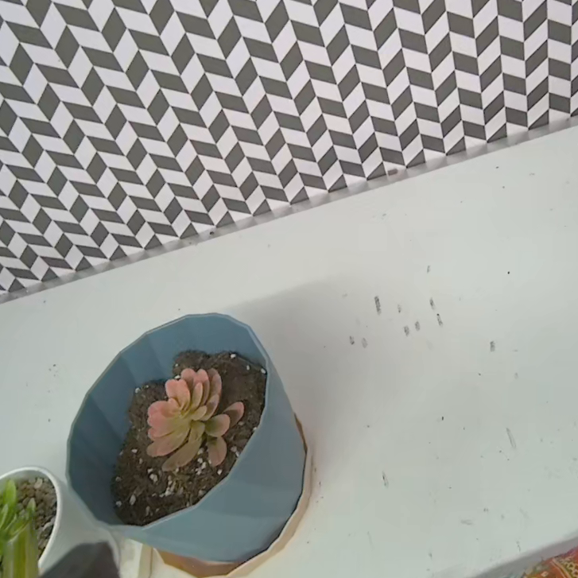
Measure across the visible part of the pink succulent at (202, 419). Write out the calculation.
Physical span ≈ 5.5 cm
Edge pixels: (148, 419), (237, 420)
Span in pixels = sqrt((237 - 148)^2 + (420 - 419)^2) = 89 px
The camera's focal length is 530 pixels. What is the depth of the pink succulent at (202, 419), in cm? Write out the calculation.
Depth = focal length * physical span / span in pixels = 530 * 5.5 / 89 = 32.8 cm
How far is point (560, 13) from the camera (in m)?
0.552
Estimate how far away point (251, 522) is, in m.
0.335
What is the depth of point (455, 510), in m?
0.364
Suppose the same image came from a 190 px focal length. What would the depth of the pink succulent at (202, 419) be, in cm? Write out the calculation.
Depth = focal length * physical span / span in pixels = 190 * 5.5 / 89 = 11.7 cm
